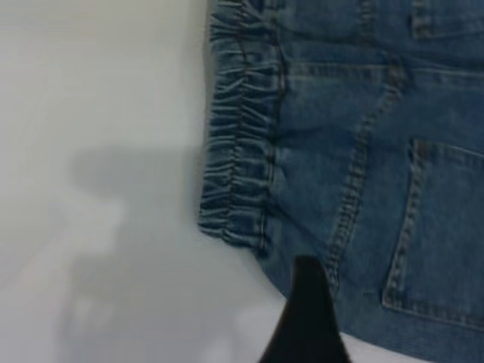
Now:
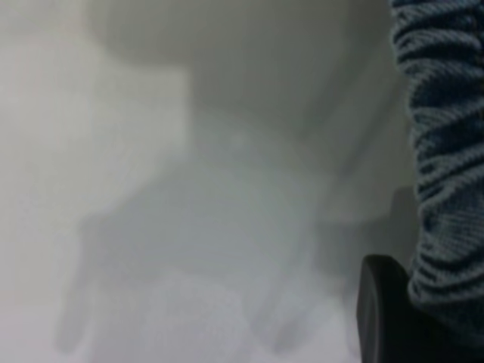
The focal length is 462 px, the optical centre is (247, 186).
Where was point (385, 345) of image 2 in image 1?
on the gripper
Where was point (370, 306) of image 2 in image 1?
on the gripper
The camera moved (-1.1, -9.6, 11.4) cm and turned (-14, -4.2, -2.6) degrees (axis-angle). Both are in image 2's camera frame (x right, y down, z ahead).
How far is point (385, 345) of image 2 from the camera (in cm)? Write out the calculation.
In image 1: it moves with the camera, so can't triangulate
Depth ≈ 8.4 cm
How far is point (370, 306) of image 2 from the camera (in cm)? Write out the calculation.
In image 1: it moves with the camera, so can't triangulate
Depth ≈ 11.3 cm
